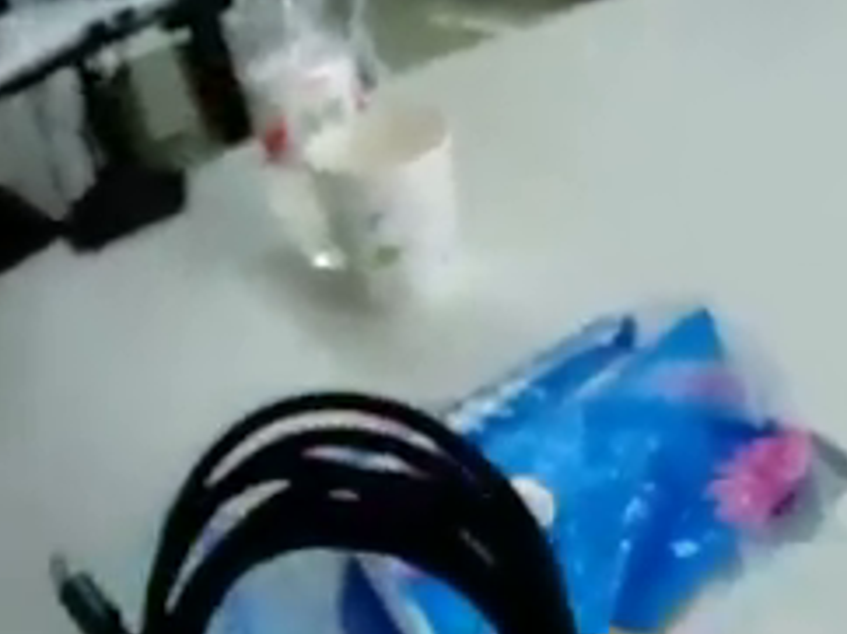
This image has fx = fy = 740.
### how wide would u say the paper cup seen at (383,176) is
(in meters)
About 0.057 meters.

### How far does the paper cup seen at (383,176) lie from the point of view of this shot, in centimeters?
The paper cup seen at (383,176) sits about 30.0 centimeters away.

